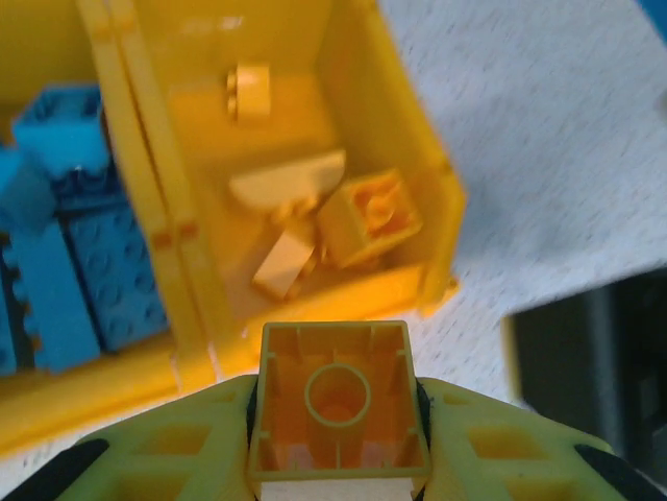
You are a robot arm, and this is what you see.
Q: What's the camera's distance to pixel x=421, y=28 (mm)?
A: About 302 millimetres
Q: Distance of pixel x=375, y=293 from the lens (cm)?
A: About 19.8 centimetres
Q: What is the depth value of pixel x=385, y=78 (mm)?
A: About 191 millimetres
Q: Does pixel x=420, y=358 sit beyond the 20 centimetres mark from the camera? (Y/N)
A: Y
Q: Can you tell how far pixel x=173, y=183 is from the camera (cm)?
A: About 14.9 centimetres
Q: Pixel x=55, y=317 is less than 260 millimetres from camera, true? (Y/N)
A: Y
